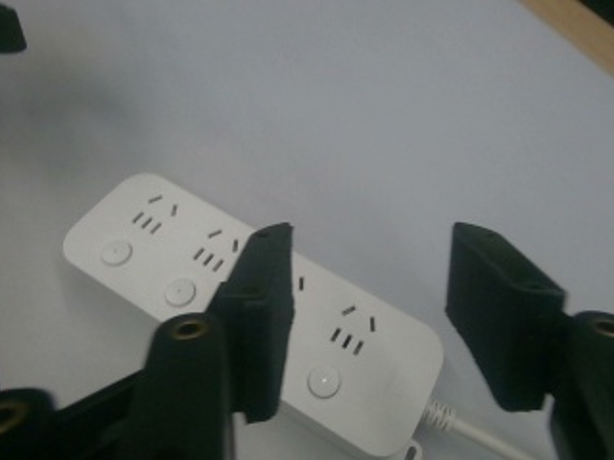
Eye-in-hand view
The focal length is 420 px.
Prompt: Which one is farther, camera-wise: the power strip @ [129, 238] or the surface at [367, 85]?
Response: The more distant is the surface at [367, 85].

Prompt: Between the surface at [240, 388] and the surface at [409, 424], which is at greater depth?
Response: The surface at [409, 424] is the farther one.

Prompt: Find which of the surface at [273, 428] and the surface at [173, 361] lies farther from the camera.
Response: It would be the surface at [273, 428].

